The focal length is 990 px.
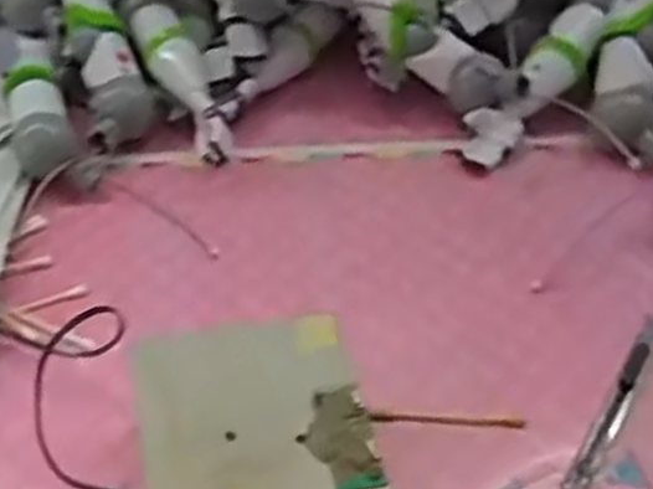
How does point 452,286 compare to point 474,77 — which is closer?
point 452,286

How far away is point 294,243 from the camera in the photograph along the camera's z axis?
0.546 metres

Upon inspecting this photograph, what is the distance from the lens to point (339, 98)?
2.108ft

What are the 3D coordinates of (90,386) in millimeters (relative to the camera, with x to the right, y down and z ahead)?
(-113, 67, 462)

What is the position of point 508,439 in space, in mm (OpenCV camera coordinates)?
(83, 90, 454)

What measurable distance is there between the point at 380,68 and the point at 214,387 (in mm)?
287

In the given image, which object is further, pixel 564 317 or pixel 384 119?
pixel 384 119

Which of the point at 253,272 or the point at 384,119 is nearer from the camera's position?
the point at 253,272

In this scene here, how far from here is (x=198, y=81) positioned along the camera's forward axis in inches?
23.83

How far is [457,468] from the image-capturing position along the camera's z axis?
443 millimetres

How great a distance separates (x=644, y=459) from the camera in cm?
44.7

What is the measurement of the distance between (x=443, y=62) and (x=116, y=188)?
0.206 meters

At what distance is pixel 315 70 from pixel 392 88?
0.060m

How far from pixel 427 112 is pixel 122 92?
182 mm

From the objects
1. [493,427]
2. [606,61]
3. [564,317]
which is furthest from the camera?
[606,61]

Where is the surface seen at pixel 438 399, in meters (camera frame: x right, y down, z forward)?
(0.054, 0.074, 0.474)

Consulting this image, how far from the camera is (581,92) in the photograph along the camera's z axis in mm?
613

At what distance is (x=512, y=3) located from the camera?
0.619 meters

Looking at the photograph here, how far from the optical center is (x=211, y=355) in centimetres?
41.3

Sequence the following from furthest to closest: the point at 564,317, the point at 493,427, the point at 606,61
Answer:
the point at 606,61 → the point at 564,317 → the point at 493,427

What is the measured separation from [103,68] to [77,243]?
0.118 meters

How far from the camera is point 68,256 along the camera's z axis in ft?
1.758

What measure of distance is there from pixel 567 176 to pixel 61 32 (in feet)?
1.047
